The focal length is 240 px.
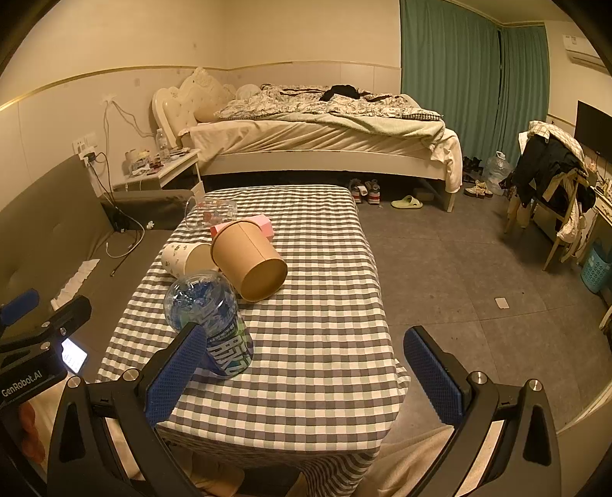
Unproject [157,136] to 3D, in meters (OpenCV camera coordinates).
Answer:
(-0.843, -0.646, 1.056)

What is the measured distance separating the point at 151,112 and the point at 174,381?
1.847 m

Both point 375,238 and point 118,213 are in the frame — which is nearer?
point 118,213

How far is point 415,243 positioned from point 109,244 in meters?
1.588

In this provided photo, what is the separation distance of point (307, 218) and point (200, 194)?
4.072ft

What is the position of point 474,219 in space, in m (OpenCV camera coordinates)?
(1.309, -0.238, 1.502)

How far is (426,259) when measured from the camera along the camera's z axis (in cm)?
116.2

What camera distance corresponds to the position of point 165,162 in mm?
1122

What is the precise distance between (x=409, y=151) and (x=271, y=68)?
209.8cm

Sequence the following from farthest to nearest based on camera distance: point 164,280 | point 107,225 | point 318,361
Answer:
point 107,225, point 164,280, point 318,361

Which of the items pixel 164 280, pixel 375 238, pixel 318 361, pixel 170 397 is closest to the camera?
pixel 170 397

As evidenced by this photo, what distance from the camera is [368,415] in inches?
7.56

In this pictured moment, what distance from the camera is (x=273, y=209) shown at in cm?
52.7

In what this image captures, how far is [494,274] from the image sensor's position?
3.380 feet

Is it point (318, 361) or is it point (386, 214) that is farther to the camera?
point (386, 214)

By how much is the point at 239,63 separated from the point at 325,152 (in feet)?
6.852

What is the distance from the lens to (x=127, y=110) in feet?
3.195

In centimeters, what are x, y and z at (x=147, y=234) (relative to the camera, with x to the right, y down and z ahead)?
(-67.2, -6.7, 84.3)

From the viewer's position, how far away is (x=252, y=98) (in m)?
1.530

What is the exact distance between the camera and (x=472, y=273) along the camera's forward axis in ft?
3.466

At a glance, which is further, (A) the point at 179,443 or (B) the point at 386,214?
(B) the point at 386,214

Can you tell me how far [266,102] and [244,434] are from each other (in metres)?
1.804

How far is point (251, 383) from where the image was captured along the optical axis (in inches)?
8.90
